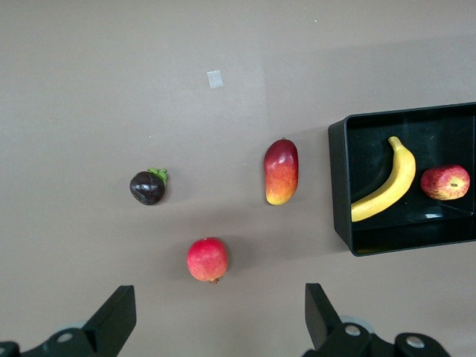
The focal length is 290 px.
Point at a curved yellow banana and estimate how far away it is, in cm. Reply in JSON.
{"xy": [390, 186], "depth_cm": 54.9}
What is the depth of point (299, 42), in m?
0.530
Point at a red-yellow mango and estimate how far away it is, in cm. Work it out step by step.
Position in the image: (281, 172)
Endpoints: (281, 139), (281, 204)
Size in the image = 204 - 139 = 65 px
Real size: about 11.8 cm
Distance = focal length * real size / size in the image = 290 * 11.8 / 65 = 52.6 cm
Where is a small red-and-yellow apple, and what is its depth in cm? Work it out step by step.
Position in the image: (445, 181)
Endpoints: (443, 166), (448, 200)
Size in the image = sqrt((448 - 443)^2 + (200 - 166)^2) = 34 px
Real size: about 6.3 cm
Distance = focal length * real size / size in the image = 290 * 6.3 / 34 = 53.7 cm
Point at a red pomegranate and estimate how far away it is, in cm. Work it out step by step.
Position in the image: (207, 259)
Endpoints: (207, 238), (207, 281)
Size in the image = 281 - 238 = 43 px
Real size: about 7.8 cm
Distance = focal length * real size / size in the image = 290 * 7.8 / 43 = 52.6 cm
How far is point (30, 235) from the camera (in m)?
0.552
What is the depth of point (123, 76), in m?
0.521
